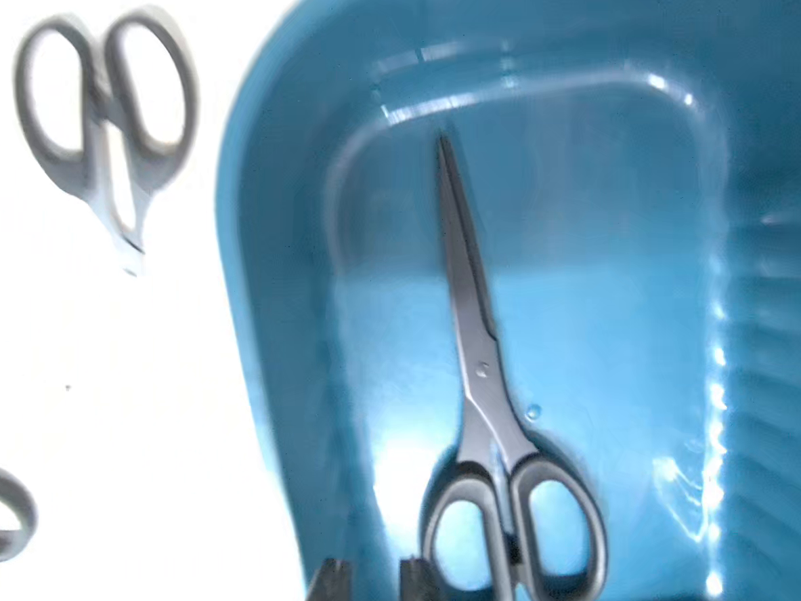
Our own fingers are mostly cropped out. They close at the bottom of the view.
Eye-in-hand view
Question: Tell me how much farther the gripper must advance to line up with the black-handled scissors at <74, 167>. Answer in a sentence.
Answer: The approach-axis offset between the TCP and the black-handled scissors at <74, 167> is 10.3 cm.

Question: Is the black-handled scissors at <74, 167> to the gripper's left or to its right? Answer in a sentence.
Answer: To center on the black-handled scissors at <74, 167>, the arm must translate left.

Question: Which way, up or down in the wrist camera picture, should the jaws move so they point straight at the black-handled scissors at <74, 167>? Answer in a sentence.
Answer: In my own camera frame, to point at the black-handled scissors at <74, 167> I have to go up.

